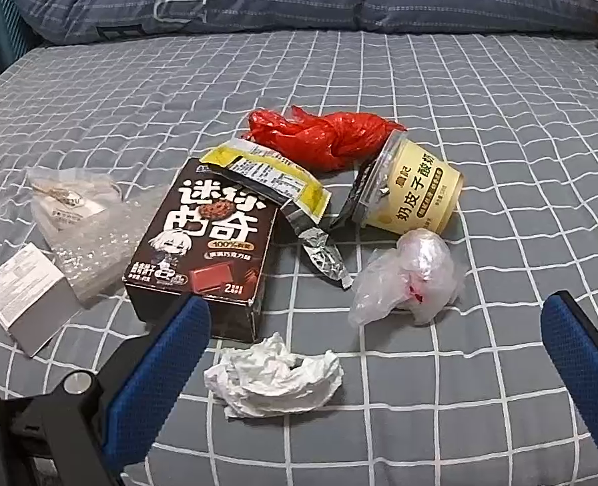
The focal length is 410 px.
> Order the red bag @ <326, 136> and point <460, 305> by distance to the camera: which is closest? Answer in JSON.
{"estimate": "point <460, 305>"}
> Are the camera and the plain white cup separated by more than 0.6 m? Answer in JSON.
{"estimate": null}
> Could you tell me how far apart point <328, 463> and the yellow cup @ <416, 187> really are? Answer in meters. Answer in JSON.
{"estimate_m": 0.206}
